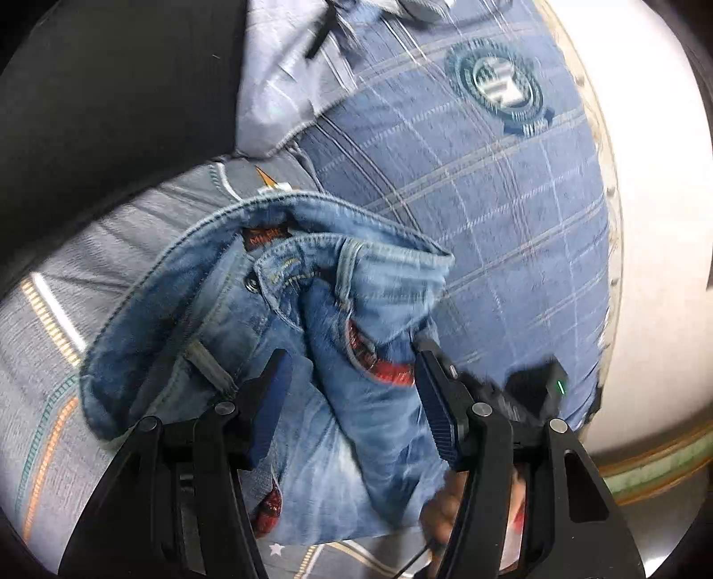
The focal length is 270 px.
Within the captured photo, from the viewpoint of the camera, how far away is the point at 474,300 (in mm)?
405

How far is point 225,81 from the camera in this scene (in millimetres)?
141

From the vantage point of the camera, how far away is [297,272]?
0.686 feet

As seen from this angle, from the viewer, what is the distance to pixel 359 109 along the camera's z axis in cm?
27.5

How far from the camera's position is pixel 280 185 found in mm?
279

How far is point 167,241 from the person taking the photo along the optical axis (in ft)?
0.531

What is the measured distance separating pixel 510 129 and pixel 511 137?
0.011 m

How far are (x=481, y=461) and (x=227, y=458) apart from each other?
66mm

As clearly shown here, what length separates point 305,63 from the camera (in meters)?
0.184

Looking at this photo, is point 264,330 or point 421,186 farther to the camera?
point 421,186

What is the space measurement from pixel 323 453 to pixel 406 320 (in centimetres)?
13.9

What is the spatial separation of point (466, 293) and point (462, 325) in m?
0.062

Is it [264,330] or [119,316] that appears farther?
[264,330]

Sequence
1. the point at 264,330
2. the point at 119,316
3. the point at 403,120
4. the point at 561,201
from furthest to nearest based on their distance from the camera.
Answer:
the point at 561,201 → the point at 403,120 → the point at 264,330 → the point at 119,316

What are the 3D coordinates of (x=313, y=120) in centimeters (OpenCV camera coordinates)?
(-4.3, -18.4, 25.2)

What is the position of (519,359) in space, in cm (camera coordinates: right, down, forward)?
(33.6, 13.7, 46.7)

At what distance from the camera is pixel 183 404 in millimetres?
115

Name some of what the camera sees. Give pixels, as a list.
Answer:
- grey bedspread (49,312)
